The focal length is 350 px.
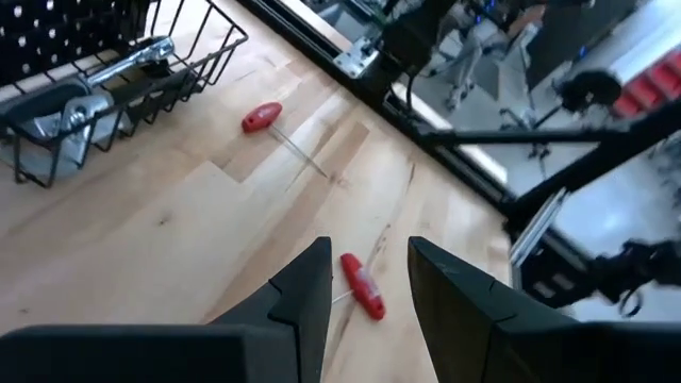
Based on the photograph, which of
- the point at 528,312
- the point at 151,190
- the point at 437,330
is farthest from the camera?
the point at 151,190

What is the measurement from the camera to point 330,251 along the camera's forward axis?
0.323ft

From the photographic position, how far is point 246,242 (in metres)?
0.339

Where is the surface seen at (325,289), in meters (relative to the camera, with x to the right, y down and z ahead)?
(-0.004, 0.023, 0.084)

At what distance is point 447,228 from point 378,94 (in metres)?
0.267

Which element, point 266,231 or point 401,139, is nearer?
point 266,231

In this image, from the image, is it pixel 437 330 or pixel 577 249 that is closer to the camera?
pixel 437 330

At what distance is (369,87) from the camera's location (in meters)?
0.620

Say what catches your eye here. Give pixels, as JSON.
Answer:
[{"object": "wire basket", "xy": [117, 86]}]

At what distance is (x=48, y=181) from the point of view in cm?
25.1

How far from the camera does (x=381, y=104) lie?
627mm

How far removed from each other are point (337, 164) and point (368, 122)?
146 mm

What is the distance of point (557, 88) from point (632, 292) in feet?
11.698

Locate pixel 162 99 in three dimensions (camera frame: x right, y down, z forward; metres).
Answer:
(-0.182, -0.096, 0.345)

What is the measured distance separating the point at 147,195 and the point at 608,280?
82.5 cm

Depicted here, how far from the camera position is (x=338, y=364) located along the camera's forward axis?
1.042 feet

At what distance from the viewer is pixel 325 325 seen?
88 mm

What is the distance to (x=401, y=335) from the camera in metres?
0.374
